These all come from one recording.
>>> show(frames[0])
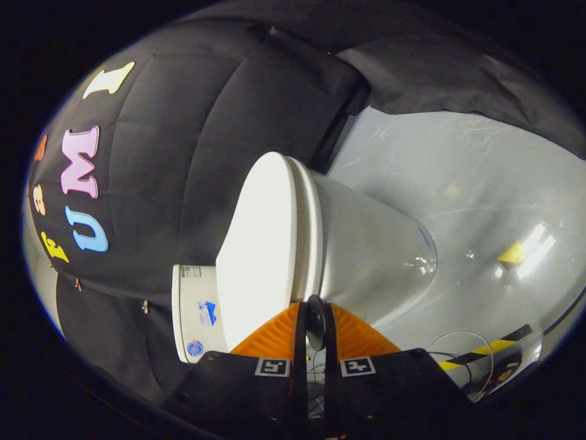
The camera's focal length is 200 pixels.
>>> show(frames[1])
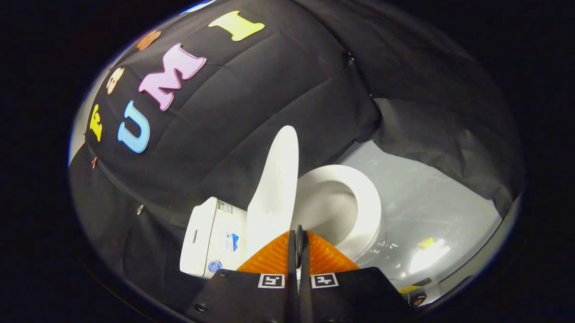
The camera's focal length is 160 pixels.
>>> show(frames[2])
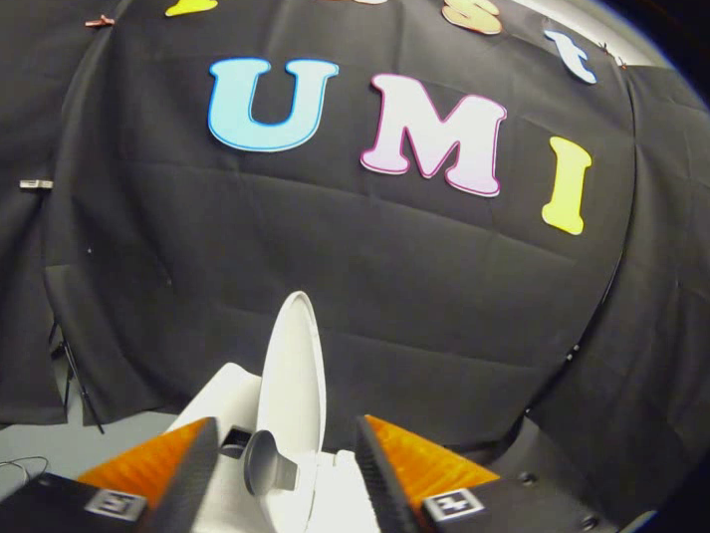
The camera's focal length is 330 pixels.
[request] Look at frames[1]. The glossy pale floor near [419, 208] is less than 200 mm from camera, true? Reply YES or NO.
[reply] NO
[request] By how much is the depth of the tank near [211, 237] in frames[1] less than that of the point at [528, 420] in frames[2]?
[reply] 616 mm
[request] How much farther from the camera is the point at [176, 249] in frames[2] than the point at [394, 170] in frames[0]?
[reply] 220 mm
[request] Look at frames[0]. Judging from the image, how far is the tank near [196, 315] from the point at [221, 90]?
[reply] approx. 735 mm
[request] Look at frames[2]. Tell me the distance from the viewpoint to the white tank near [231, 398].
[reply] approx. 454 mm
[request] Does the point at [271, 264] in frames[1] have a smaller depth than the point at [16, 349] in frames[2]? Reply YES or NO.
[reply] YES
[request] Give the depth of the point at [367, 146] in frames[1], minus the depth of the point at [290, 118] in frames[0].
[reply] 304 mm
